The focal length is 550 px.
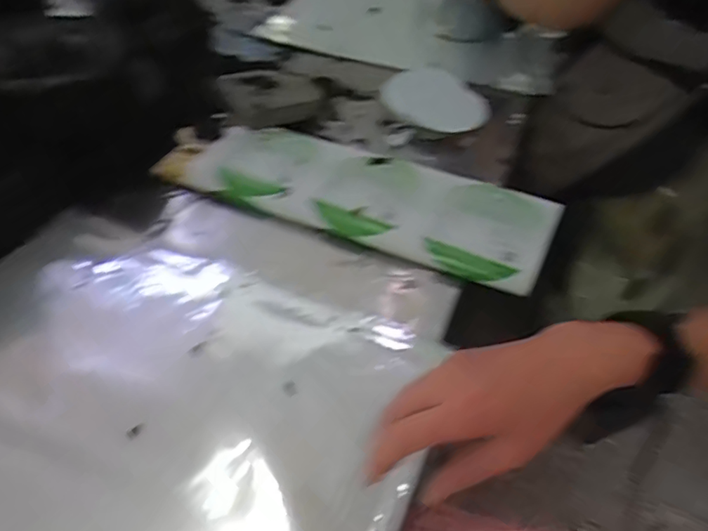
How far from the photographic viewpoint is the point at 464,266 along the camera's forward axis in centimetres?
66.7

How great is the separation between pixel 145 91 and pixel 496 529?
0.714 m

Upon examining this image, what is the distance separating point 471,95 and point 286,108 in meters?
0.304

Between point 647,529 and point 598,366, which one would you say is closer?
point 598,366

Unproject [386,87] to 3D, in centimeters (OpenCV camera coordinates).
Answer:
(6.3, -34.5, 105.8)

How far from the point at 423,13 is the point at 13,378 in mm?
998

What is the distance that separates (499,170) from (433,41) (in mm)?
430

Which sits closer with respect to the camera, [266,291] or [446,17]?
[266,291]

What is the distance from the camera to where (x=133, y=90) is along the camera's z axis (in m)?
0.769

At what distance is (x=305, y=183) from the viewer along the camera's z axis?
73.3 centimetres

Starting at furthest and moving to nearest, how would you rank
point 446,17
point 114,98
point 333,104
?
point 446,17 > point 333,104 > point 114,98

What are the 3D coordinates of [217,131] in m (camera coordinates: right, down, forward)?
(-0.215, -0.210, 0.858)

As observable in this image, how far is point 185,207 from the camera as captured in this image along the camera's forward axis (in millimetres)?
767

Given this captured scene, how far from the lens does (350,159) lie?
2.570 feet

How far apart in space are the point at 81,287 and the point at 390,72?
66.6 centimetres

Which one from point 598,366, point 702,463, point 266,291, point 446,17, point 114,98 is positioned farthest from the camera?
point 702,463

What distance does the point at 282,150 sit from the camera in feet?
2.533

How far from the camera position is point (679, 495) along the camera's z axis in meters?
1.139

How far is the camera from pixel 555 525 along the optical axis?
113.4 centimetres

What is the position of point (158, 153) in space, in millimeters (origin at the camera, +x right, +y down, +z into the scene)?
(-288, -165, 804)

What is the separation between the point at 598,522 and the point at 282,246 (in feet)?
2.986

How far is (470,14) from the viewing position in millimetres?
1092

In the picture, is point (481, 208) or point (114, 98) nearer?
point (481, 208)
